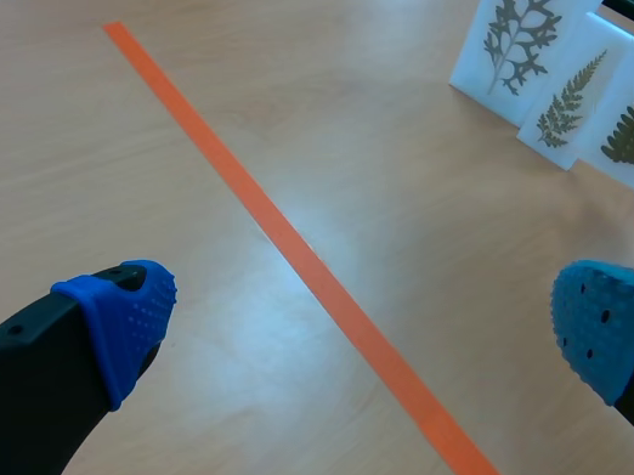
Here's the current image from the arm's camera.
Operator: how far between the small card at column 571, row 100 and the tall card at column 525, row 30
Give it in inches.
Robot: 2.7 inches
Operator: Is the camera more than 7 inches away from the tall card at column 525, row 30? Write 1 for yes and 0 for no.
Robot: 1
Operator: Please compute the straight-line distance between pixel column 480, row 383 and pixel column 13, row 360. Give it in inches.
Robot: 10.1 inches
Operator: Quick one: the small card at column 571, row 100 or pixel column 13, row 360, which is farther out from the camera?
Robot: the small card at column 571, row 100
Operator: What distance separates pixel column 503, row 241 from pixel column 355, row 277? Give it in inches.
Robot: 4.5 inches
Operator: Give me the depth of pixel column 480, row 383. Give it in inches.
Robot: 10.7 inches
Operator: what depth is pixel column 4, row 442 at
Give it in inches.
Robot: 2.6 inches
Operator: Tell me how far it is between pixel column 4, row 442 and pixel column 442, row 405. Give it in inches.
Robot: 9.3 inches
